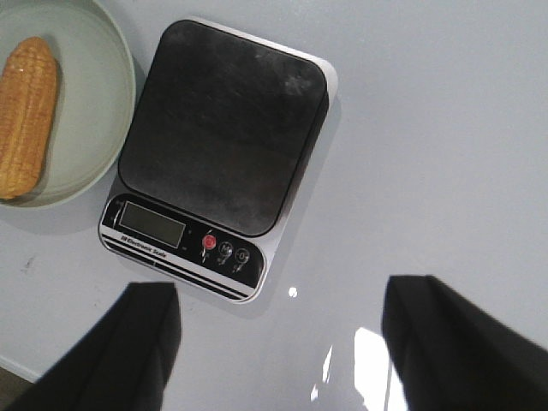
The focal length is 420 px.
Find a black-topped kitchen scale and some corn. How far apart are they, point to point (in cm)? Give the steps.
Black-topped kitchen scale: pixel (233, 106), depth: about 32.4 cm
Corn: pixel (29, 76), depth: about 34.7 cm
Offset across the image: about 17.1 cm
Depth offset = 34.7 - 32.4 = 2.3 cm
Straight-line distance = sqrt(offset across the image^2 + depth offset^2) = sqrt(17.1^2 + 2.3^2) = 17.3 cm
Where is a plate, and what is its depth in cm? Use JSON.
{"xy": [96, 100], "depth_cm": 37.5}
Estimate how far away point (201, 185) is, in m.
0.327
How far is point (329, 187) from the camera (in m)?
0.348
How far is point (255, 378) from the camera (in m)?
0.355
